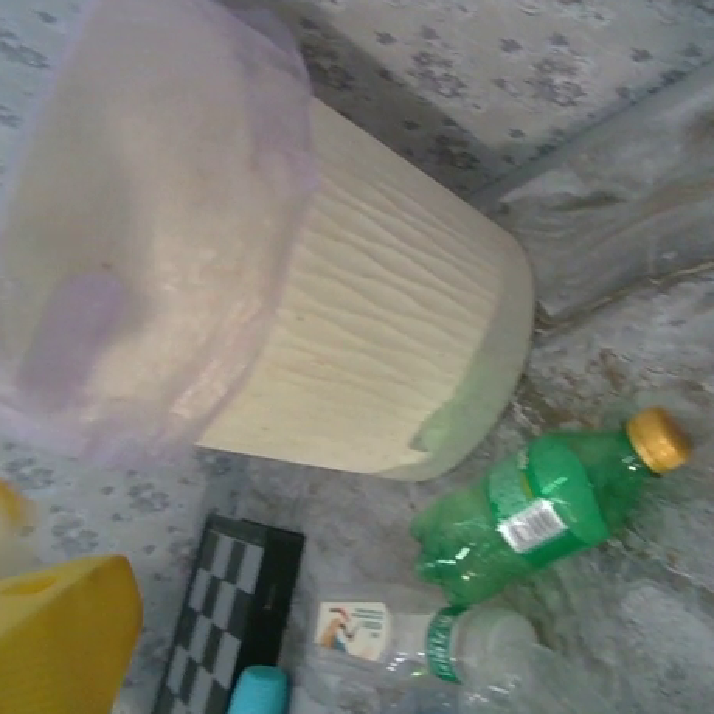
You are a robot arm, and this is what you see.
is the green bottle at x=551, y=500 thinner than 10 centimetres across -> yes
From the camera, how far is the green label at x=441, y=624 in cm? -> 33.1 centimetres
